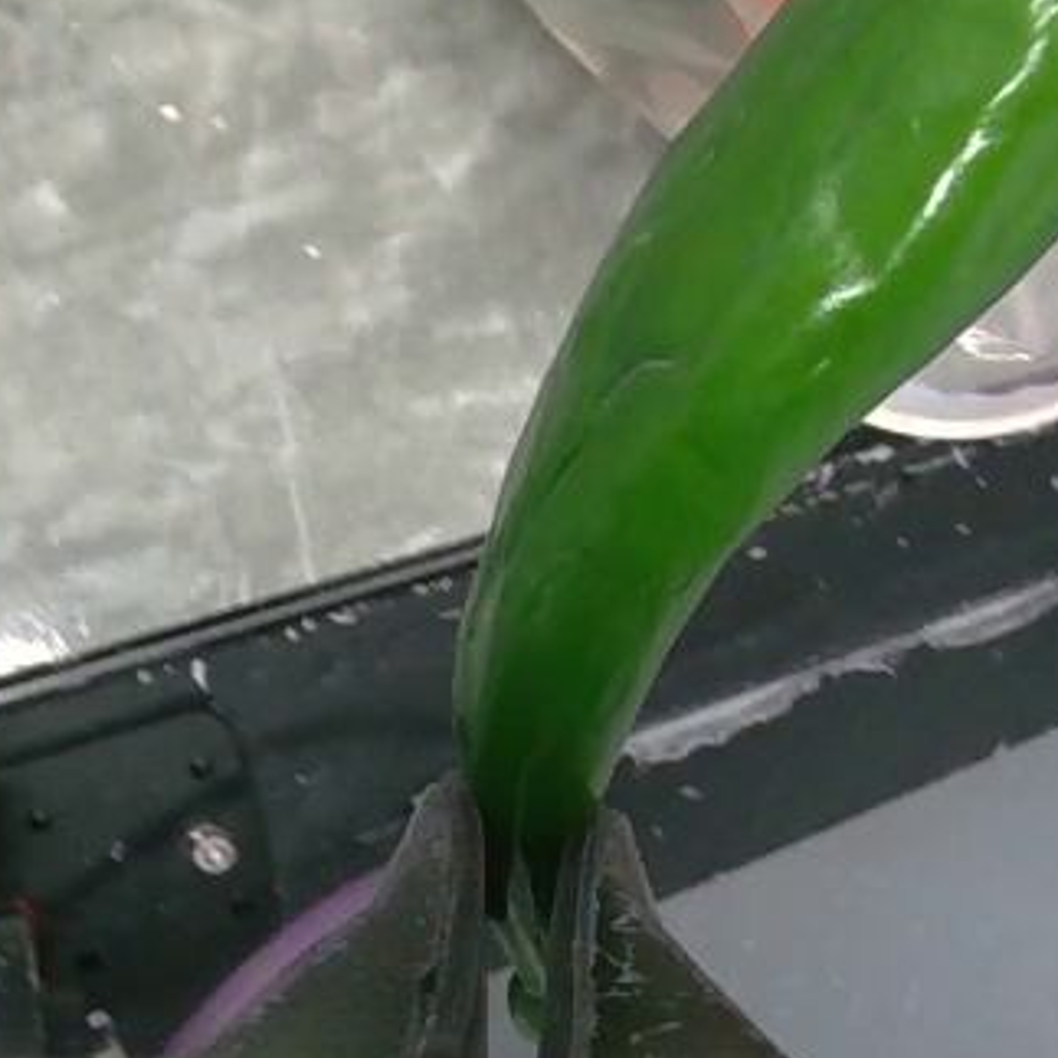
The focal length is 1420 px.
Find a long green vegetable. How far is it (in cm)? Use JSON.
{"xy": [1030, 11], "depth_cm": 9.4}
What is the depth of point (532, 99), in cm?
36.1
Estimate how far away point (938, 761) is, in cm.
47.3
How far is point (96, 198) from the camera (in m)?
0.32
